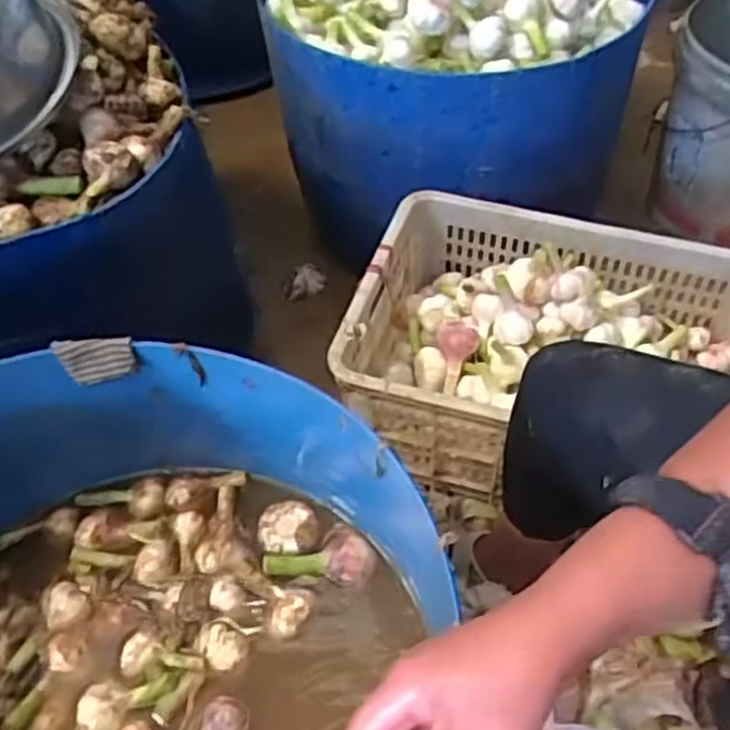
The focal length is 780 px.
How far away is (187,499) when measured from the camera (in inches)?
37.25

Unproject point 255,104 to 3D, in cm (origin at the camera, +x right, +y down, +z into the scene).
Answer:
(-24.5, -59.1, 177.5)

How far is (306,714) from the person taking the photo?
0.785 m

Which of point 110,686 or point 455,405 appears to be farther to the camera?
point 455,405

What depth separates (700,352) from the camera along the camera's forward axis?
112.7 centimetres

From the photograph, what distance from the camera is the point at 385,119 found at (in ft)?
3.627

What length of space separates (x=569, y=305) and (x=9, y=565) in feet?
2.508

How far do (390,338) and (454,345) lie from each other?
0.172 meters

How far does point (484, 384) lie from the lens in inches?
42.15

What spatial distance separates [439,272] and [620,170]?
55.8 cm

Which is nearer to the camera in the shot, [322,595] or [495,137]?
[322,595]

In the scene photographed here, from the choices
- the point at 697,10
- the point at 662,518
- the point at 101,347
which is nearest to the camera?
the point at 662,518

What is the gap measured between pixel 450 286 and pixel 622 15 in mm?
490

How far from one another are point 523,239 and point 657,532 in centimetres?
83.3

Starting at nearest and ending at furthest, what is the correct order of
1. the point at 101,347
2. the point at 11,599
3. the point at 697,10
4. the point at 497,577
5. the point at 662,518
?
the point at 662,518 → the point at 101,347 → the point at 11,599 → the point at 497,577 → the point at 697,10

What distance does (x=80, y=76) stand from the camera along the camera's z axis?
94.7 cm

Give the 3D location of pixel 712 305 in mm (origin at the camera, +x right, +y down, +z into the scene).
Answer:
(508, -88, 1116)

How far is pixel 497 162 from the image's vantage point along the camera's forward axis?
3.800 feet

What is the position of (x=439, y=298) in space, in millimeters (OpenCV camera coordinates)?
(112, -99, 1156)

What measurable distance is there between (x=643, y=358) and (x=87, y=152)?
0.670 m

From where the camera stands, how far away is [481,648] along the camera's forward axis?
0.356 metres

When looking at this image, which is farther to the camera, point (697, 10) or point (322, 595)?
point (697, 10)

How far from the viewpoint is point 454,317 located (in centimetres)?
113.3
